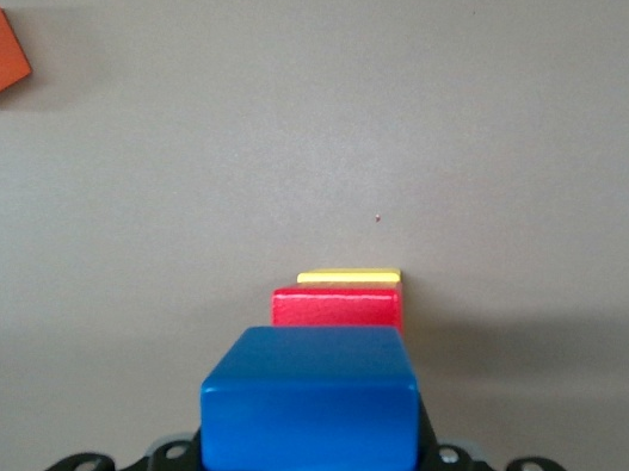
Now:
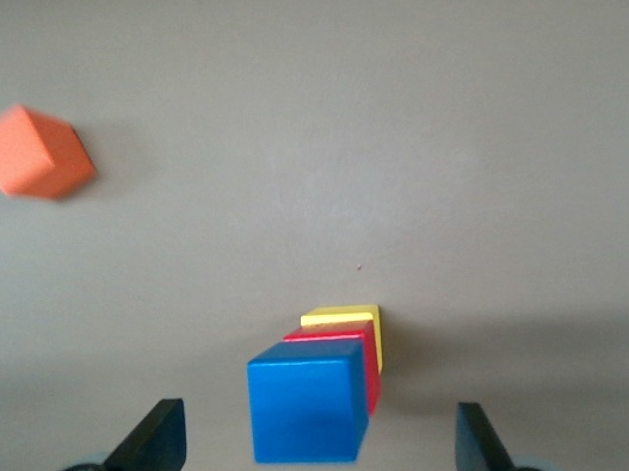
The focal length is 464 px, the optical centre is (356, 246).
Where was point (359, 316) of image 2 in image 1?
[381, 277]
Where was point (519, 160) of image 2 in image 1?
[601, 87]
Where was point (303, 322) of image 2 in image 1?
[301, 279]
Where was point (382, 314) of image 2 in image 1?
[405, 281]
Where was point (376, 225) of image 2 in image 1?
[404, 164]
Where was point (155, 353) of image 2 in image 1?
[100, 317]
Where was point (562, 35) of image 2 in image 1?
out of view
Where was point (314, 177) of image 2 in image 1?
[325, 95]
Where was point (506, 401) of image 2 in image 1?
[560, 404]
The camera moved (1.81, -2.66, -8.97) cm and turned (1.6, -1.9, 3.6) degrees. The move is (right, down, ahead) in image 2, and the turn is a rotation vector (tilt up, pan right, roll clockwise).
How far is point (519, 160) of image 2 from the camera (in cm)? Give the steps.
In image 1: (601, 87)
Lens distortion: small
With the camera's turn undone = (601, 87) rotated by (-1.6, 1.9, -3.6) degrees = (608, 83)
Shift in x = 608 - 519 = 89 px
Pixels from centre = 608 - 356 = 252 px
Depth = (focal length * move right - pixels from centre * move ahead) / shift = (464 * 1.81 - 252 * (-8.97)) / 89 = (839.84 - (-2260.44)) / 89 = 3100.28 / 89 = 34.8 cm
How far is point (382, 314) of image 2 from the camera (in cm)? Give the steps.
In image 1: (405, 281)
Lens distortion: small
With the camera's turn undone = (405, 281) rotated by (-1.6, 1.9, -3.6) degrees = (423, 291)
Shift in x = 423 - 382 = 41 px
Pixels from centre = 423 - 356 = 67 px
Depth = (focal length * move right - pixels from centre * move ahead) / shift = (464 * 1.81 - 67 * (-8.97)) / 41 = (839.84 - (-600.99)) / 41 = 1440.83 / 41 = 35.1 cm
